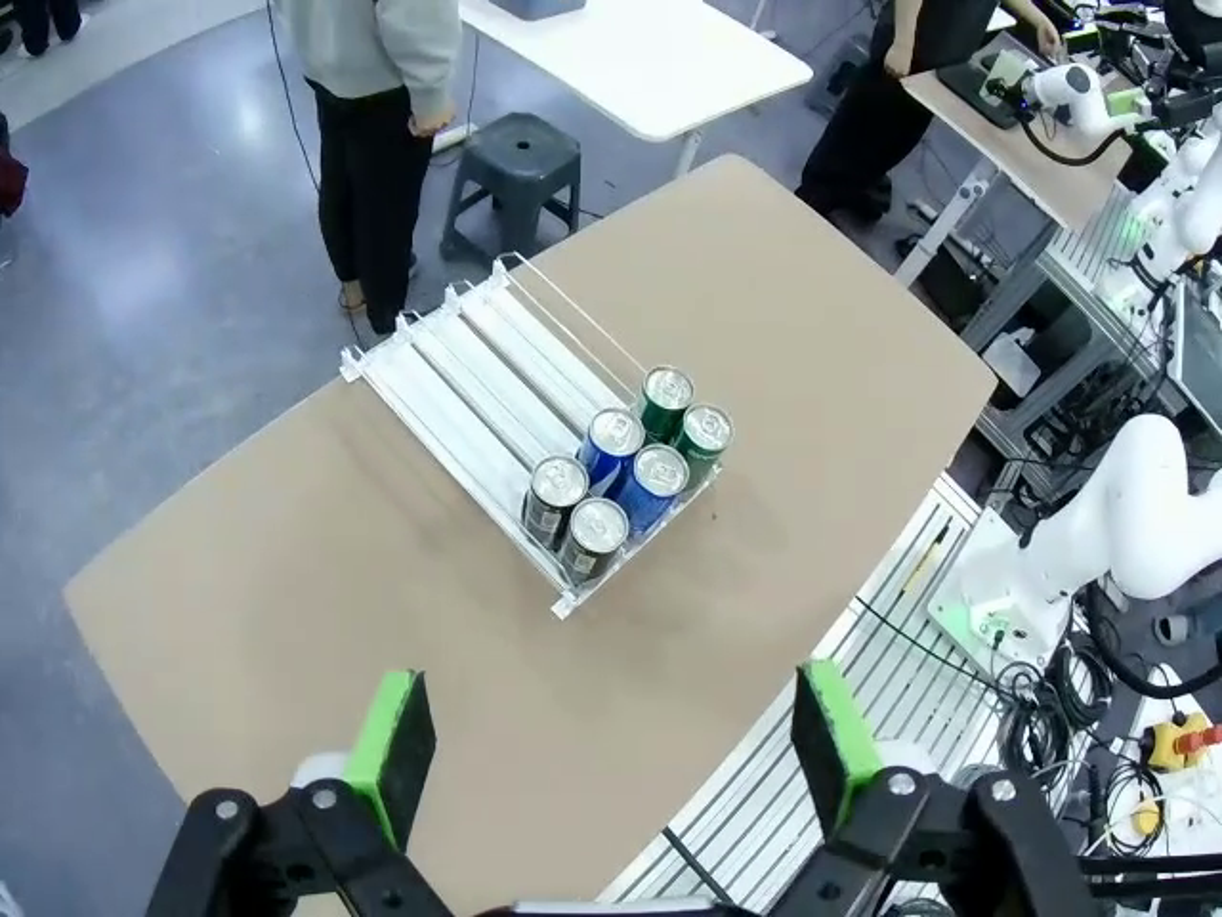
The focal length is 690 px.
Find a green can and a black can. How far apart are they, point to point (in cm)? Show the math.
Green can: pixel (707, 430), depth ~ 64.9 cm
Black can: pixel (558, 478), depth ~ 61.4 cm
Offset across the image ~ 14.5 cm
Depth offset = 64.9 - 61.4 = 3.5 cm
Total distance = sqrt(offset across the image**2 + depth offset**2) = sqrt(14.5**2 + 3.5**2) = 14.9 cm
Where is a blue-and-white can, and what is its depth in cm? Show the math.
Position in the image: (613, 440)
Edges: (584, 439), (629, 463)
Span in pixels = sqrt((629 - 584)**2 + (463 - 439)**2) = 51 px
Real span ~ 4.7 cm
Depth = focal length * real span / span in pixels = 690 * 4.7 / 51 = 63.6 cm
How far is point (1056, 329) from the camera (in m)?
1.945
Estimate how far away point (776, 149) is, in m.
2.661
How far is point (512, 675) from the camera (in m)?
0.648
